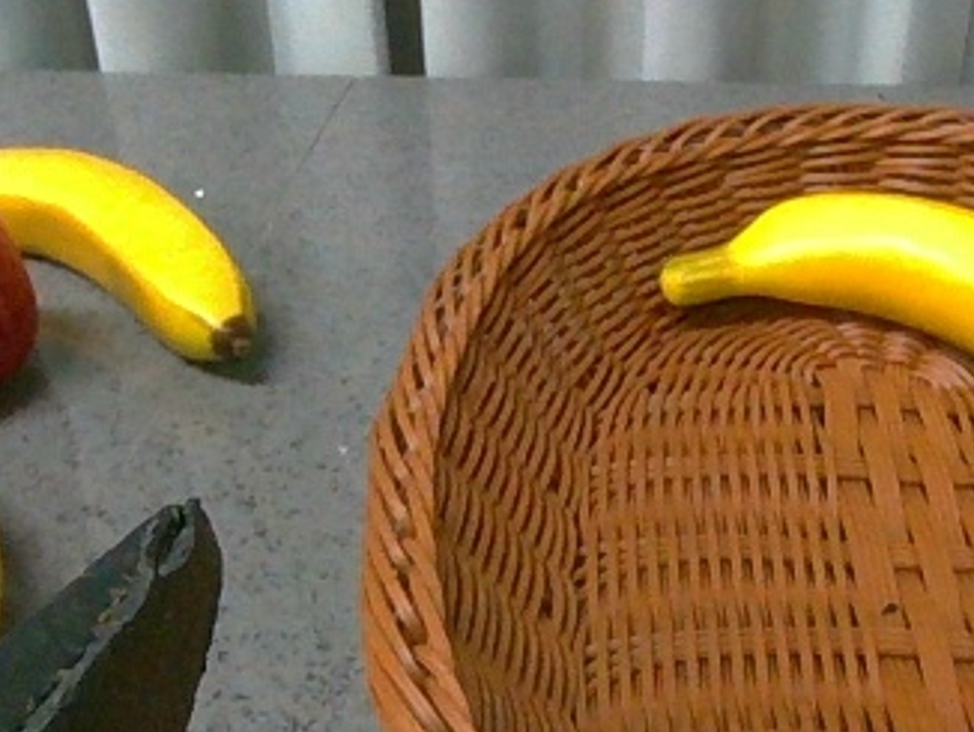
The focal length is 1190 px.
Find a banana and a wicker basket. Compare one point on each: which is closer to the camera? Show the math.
Banana: at (82, 213), depth ~ 42.0 cm
Wicker basket: at (781, 646), depth ~ 27.9 cm
Depths: 27.9 < 42.0
Answer: wicker basket
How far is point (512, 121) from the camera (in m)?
0.582
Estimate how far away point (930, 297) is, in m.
0.367
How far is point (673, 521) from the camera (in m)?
0.316
